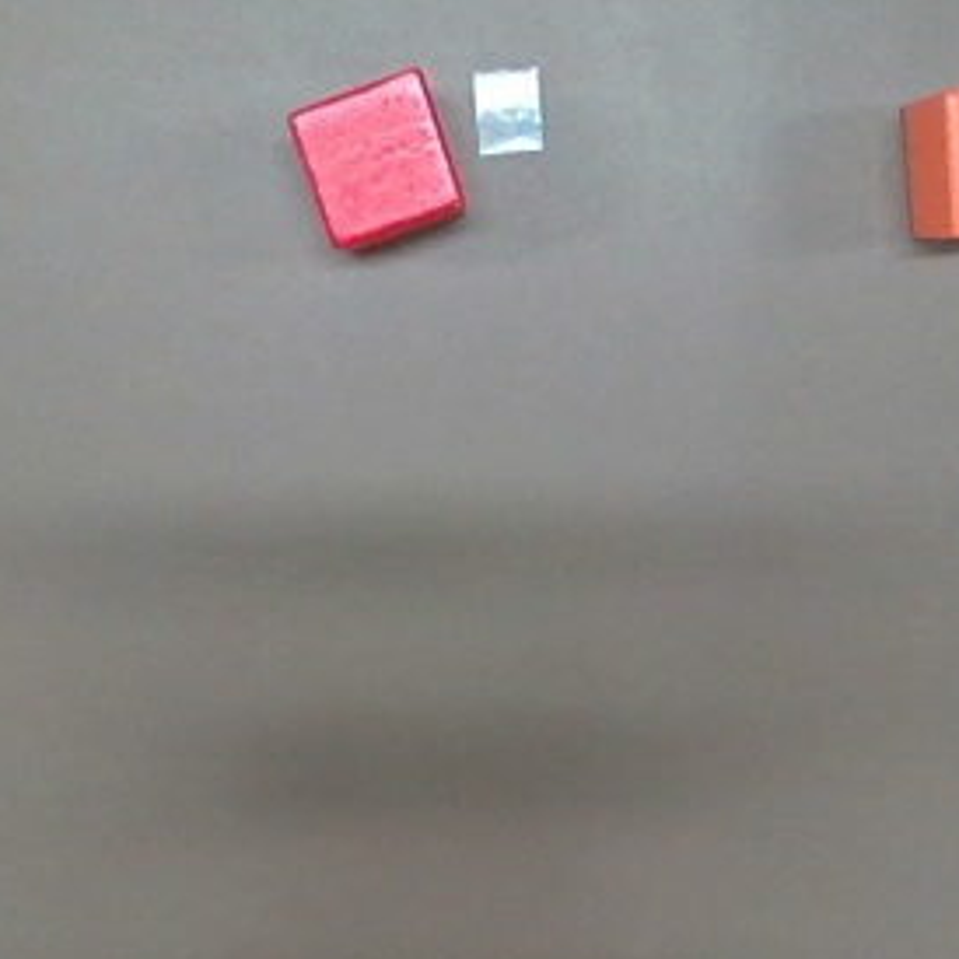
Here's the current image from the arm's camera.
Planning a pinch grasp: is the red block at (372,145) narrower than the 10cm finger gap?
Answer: yes
